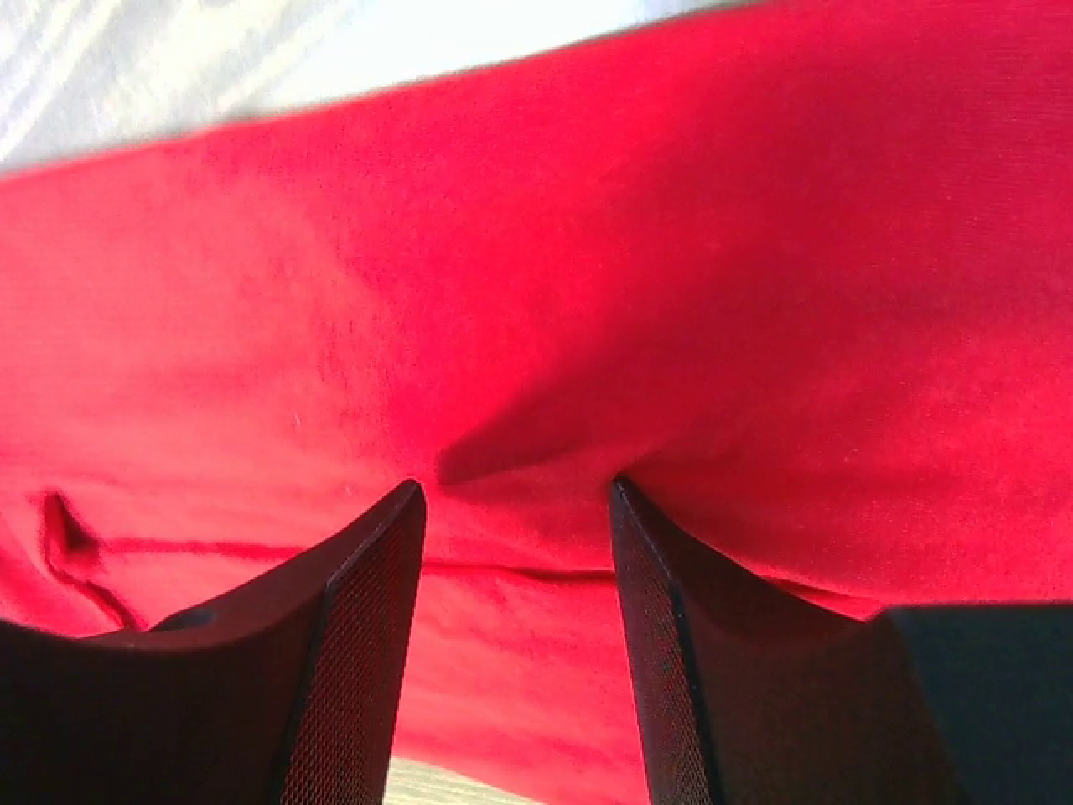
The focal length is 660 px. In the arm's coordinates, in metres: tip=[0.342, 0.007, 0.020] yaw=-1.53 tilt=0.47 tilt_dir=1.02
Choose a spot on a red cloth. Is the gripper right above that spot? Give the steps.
Red cloth: at (740, 260)
Going straight down, the gripper lands at: (524, 477)
Error right in the image ≈ 0.039 m
Error up in the image ≈ 0.058 m
Image right, in the arm's axes = (cos(yaw), sin(yaw)) = (cos(-1.53), sin(-1.53)) = (0.041, -0.999)
Image up, in the arm's axes = (-sin(yaw), cos(yaw)) = (0.999, 0.041)
Move = error right × image right + error up × image up = 0.039 × (0.041, -0.999) + 0.058 × (0.999, 0.041) = (0.060, -0.037) m
New position = tip + move = (0.342, 0.007) + (0.060, -0.037) = (0.402, -0.030) m
Distance to move = √(0.060² + (-0.037)²) = 0.070 m
Lined up (within 0.02 m)? 0.070 ≥ 0.02, so no
